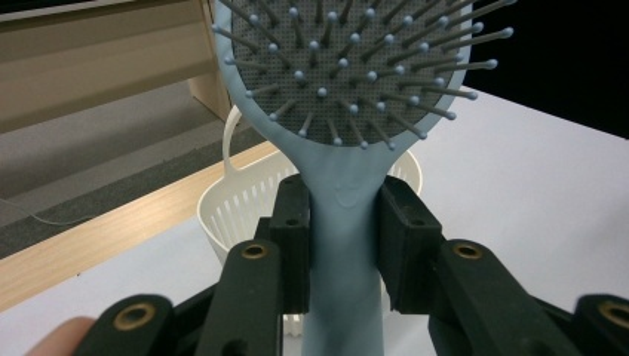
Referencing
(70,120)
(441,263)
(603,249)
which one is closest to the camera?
(441,263)

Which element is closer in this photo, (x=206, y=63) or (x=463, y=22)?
(x=463, y=22)

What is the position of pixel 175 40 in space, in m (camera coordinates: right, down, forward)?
(-0.644, -0.639, 1.483)

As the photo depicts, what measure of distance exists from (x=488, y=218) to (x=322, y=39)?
0.32 meters

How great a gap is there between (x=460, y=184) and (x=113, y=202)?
1485 mm

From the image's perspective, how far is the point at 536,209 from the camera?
1.124ft

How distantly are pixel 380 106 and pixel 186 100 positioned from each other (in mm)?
2333

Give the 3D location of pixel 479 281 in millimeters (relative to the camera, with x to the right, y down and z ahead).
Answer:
(32, 20, 61)

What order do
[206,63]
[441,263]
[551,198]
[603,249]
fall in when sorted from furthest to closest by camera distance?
[206,63] > [551,198] > [603,249] > [441,263]

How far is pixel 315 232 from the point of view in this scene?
0.09 metres

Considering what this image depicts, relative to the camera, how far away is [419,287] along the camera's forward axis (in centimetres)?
8.0

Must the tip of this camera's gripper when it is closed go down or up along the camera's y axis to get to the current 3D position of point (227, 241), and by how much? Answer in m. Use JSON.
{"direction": "down", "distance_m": 0.041}

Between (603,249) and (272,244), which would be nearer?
(272,244)

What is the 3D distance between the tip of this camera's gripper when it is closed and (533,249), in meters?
0.28

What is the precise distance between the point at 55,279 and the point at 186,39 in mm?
1448

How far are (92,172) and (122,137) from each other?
0.32 meters

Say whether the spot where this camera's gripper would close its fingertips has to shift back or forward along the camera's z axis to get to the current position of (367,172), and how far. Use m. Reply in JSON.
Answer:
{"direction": "back", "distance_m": 0.025}

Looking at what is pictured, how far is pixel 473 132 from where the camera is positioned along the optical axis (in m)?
0.45

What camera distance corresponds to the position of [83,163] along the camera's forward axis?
5.392 ft

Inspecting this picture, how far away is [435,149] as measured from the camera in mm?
430

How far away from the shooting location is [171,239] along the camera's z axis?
0.33 meters

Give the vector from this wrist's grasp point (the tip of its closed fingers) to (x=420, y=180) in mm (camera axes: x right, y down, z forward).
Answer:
(67, -6, 119)

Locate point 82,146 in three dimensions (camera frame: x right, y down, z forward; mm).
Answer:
(-1291, -180, 1773)

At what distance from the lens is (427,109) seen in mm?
79

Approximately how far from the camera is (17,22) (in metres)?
1.15

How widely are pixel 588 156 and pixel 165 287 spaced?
0.51m

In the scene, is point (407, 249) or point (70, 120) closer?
point (407, 249)
